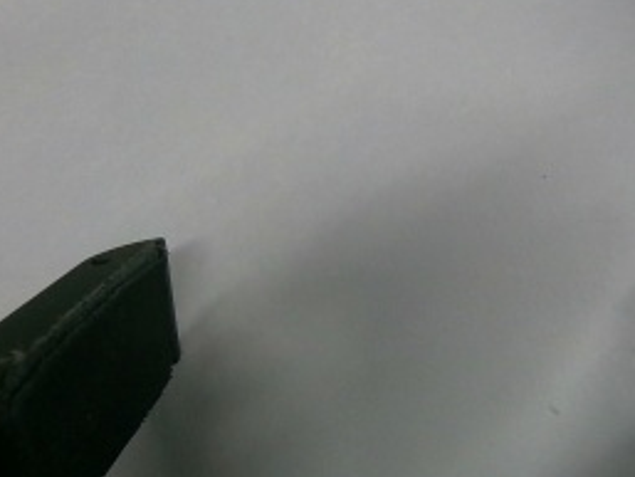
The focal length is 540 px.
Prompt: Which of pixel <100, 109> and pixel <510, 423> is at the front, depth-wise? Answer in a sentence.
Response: Looking at pixel <100, 109> and pixel <510, 423>, what sits nearer the lens is pixel <510, 423>.

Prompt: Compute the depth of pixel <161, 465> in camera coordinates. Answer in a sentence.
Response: Pixel <161, 465> is at a depth of 4.1 in.

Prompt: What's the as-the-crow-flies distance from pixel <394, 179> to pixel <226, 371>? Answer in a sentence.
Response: The 3D distance between pixel <394, 179> and pixel <226, 371> comes to 2.1 in.

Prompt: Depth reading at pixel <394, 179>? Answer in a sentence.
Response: Looking through the camera, pixel <394, 179> is about 4.7 in away.

